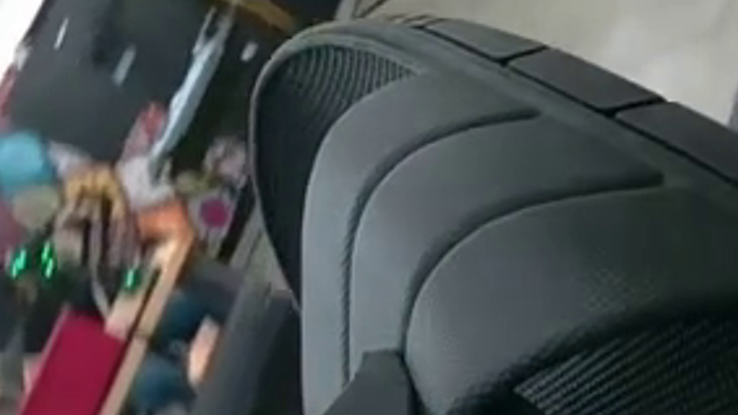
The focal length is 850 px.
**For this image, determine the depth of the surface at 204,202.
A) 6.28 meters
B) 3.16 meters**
B)

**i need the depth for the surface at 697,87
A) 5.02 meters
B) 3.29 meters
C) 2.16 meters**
C)

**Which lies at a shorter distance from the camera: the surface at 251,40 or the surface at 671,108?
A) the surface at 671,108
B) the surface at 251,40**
A)

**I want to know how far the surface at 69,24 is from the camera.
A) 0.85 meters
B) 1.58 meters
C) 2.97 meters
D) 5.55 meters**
C)

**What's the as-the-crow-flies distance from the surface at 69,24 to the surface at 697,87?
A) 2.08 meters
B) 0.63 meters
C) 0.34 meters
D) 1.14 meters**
A)

